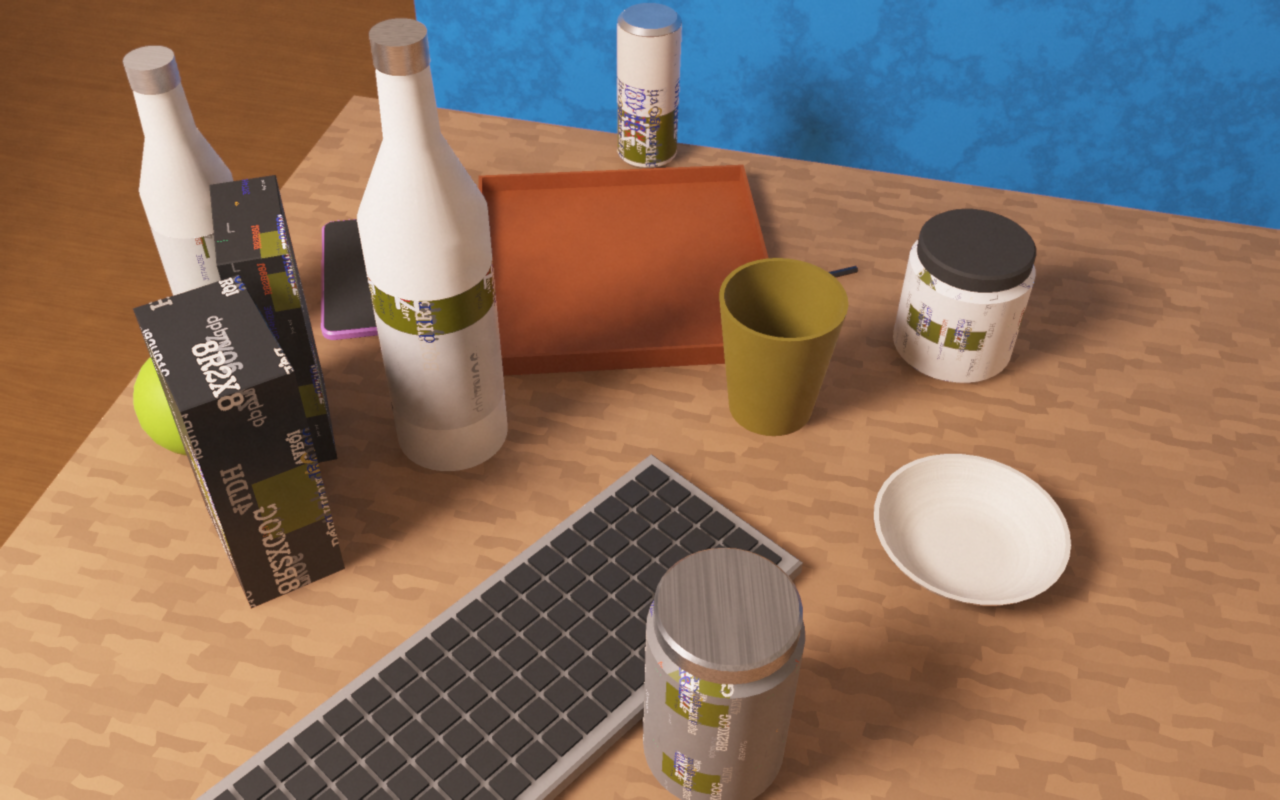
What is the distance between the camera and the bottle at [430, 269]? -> around 0.701 m
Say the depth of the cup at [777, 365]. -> around 0.789 m
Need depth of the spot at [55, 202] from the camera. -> around 2.504 m
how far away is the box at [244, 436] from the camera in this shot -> around 0.652 m
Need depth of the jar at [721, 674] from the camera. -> around 0.563 m
